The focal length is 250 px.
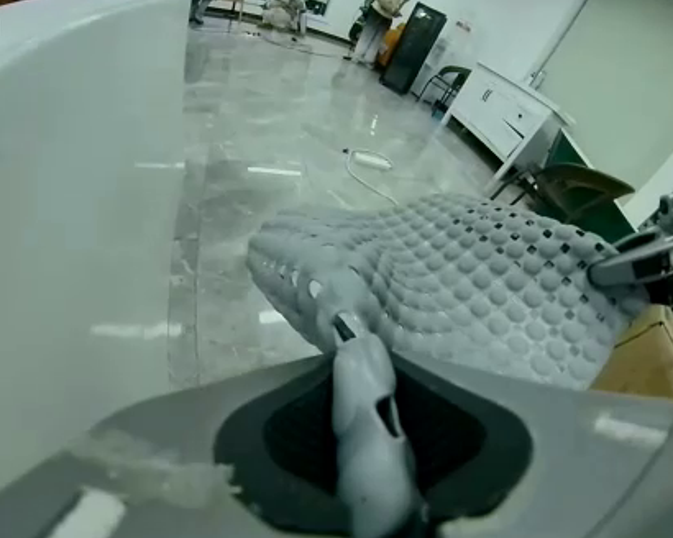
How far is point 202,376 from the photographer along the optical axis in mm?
499

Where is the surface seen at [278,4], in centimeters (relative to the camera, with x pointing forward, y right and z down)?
(245.2, -102.6, -399.1)

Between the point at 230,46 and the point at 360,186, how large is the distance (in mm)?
2265

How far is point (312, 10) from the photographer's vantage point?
3.318 meters

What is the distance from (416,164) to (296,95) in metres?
0.958

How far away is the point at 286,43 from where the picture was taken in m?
2.410

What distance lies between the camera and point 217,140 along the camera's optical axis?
92.2 cm

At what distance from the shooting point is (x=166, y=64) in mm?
352

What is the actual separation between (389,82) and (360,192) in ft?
7.597

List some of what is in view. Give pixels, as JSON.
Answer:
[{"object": "mat", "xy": [470, 278]}]

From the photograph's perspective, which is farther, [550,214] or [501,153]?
[501,153]

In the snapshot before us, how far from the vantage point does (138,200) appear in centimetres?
35.2

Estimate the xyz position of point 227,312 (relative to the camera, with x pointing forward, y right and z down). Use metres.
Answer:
(0.591, -0.266, 0.111)

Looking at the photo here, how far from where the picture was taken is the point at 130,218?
1.050ft

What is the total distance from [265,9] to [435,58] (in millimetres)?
2796

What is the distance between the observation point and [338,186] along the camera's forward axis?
994 millimetres

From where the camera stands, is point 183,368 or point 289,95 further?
point 289,95

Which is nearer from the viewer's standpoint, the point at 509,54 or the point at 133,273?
the point at 133,273
